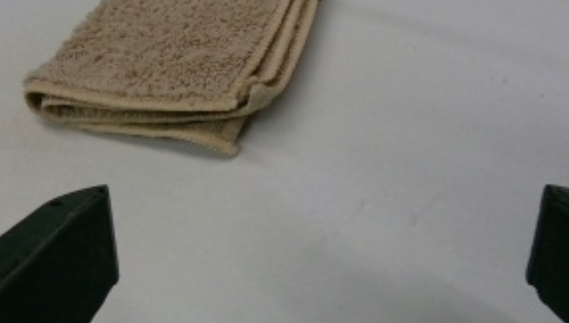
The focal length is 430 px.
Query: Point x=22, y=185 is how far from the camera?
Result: Point x=22, y=185 sits about 19.6 cm away.
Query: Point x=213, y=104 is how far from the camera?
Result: Point x=213, y=104 sits about 16.9 cm away.
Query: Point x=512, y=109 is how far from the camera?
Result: Point x=512, y=109 sits about 16.5 cm away.
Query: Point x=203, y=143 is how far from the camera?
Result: Point x=203, y=143 sits about 18.0 cm away.
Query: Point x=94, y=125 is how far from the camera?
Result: Point x=94, y=125 sits about 20.5 cm away.
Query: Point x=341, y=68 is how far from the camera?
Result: Point x=341, y=68 sits about 20.0 cm away.
